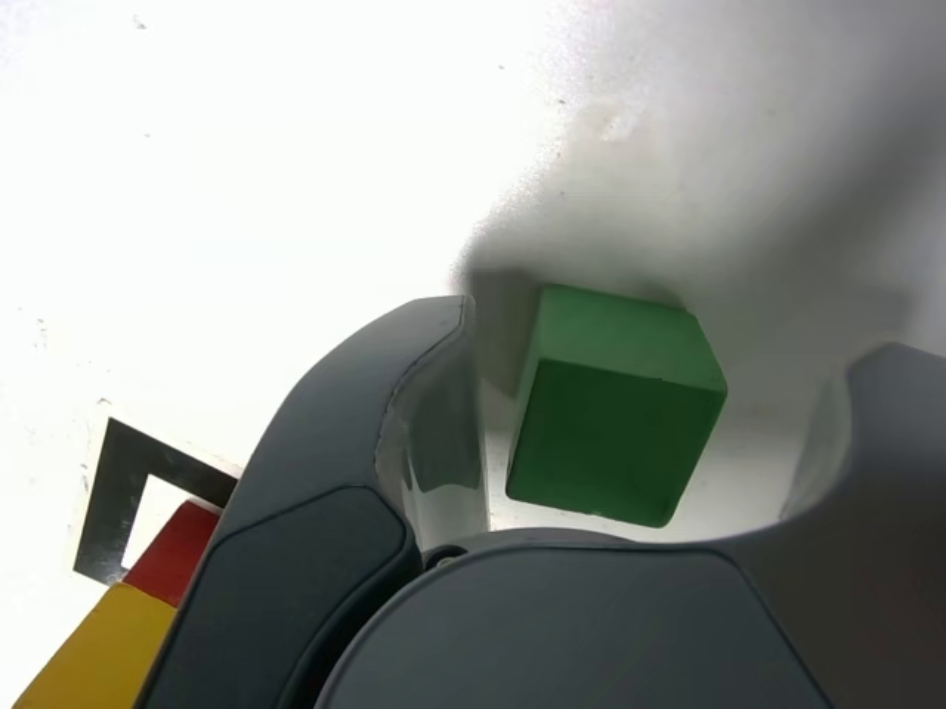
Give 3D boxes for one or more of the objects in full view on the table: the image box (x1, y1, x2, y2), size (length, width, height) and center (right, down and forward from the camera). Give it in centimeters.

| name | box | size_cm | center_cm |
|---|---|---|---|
| green cube | [507, 285, 727, 527] | [4.0, 4.0, 4.0] | [3.2, 1.0, 14.4] |

